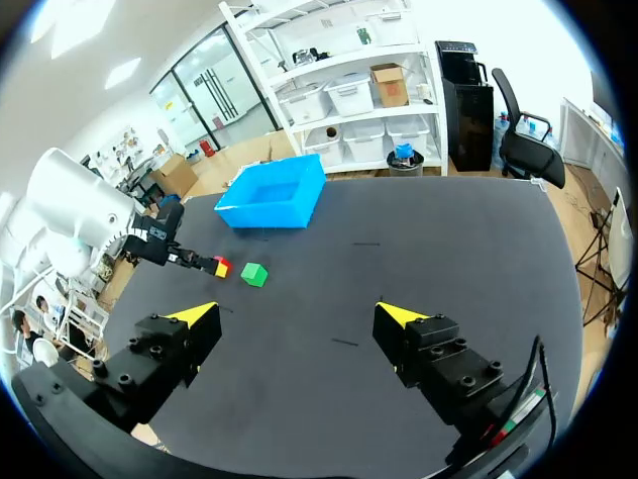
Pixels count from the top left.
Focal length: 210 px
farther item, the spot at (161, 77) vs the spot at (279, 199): the spot at (161, 77)
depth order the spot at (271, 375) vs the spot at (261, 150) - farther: the spot at (261, 150)
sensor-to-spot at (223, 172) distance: 2.9 meters
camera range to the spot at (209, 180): 2.9 meters
